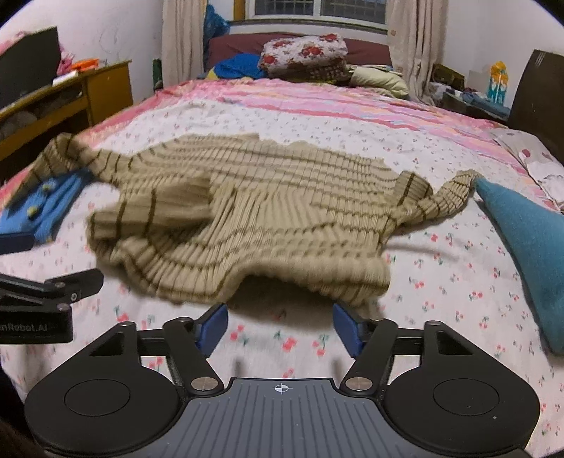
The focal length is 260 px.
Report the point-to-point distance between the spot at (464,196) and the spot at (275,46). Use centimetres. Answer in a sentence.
In the real scene, the spot at (464,196) and the spot at (275,46) are separated by 169.7 cm, point to point.
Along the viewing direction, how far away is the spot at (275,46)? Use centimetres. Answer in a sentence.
The spot at (275,46) is at a depth of 141.8 cm.
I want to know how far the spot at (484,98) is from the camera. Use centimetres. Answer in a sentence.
The distance between the camera and the spot at (484,98) comes out to 102.5 cm.
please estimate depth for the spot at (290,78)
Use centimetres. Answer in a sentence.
The distance between the camera and the spot at (290,78) comes out to 151.2 cm.
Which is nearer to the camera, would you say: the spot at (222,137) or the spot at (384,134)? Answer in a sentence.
Of the spot at (222,137) and the spot at (384,134), the camera is closer to the spot at (222,137).
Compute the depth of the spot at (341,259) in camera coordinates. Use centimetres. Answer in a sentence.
Looking through the camera, the spot at (341,259) is about 18.1 cm away.
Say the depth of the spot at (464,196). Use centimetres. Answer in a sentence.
The depth of the spot at (464,196) is 33.4 cm.
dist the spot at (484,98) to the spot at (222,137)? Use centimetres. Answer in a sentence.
distance from the spot at (484,98) to the spot at (222,137) is roughly 157.1 cm
